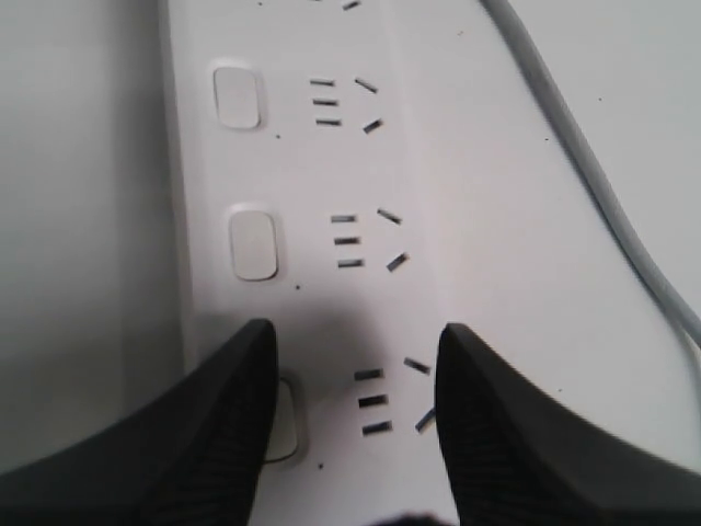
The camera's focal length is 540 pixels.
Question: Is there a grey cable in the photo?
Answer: Yes, a grey cable runs down the right side.

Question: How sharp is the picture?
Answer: Soft and slightly blurry

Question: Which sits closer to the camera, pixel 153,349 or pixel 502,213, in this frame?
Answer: Pixel 153,349 is closest.

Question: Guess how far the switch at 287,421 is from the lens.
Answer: Around 0.121 m.

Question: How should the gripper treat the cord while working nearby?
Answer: Avoid snagging or pulling it

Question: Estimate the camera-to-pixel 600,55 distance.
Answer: Roughly 0.226 m.

